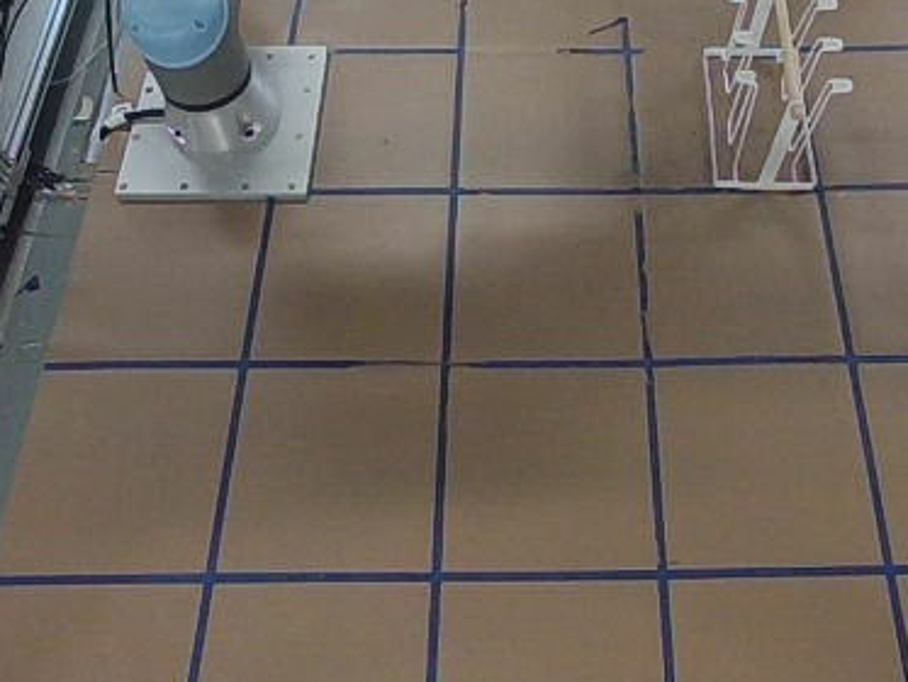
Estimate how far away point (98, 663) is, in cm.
90.8
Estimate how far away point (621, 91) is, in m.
1.260
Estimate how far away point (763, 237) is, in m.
1.147
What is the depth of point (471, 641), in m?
0.914
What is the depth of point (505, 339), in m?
1.082
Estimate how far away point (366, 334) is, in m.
1.083
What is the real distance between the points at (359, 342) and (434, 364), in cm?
9.9
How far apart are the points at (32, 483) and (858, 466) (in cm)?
92.2
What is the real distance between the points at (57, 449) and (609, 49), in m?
0.876
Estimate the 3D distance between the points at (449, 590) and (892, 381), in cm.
55.7
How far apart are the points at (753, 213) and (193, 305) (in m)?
0.716
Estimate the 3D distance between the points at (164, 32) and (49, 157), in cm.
138.9
